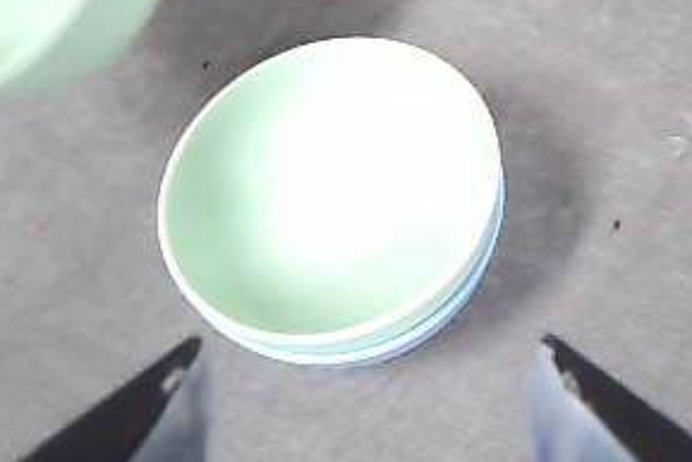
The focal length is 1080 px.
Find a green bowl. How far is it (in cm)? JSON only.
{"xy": [336, 183], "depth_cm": 47.3}
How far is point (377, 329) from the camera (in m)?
0.38
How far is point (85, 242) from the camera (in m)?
0.50
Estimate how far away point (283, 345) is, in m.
0.39
